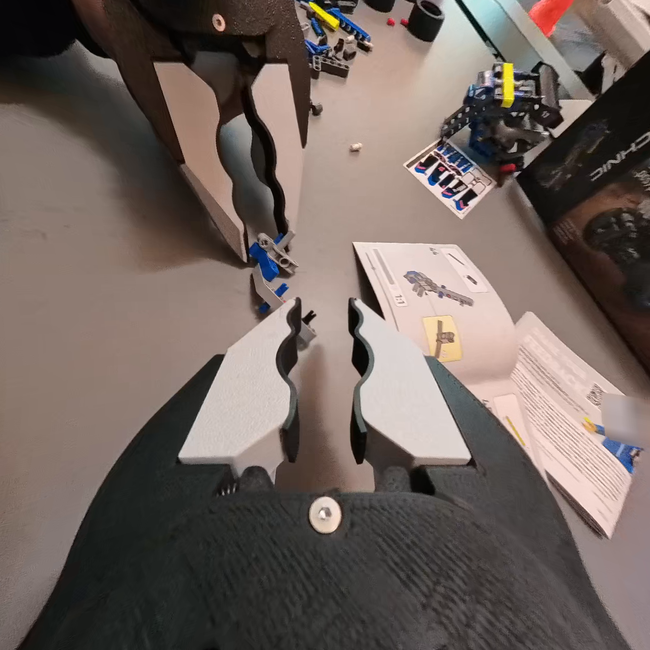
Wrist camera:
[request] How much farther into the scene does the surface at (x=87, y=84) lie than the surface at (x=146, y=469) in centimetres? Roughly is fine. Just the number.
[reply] 15
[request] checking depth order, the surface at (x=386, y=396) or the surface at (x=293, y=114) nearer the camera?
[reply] surface at (x=386, y=396)
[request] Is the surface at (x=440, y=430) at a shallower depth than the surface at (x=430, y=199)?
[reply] Yes
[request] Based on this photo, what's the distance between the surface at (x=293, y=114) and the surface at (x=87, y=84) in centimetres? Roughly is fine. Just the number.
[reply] 18
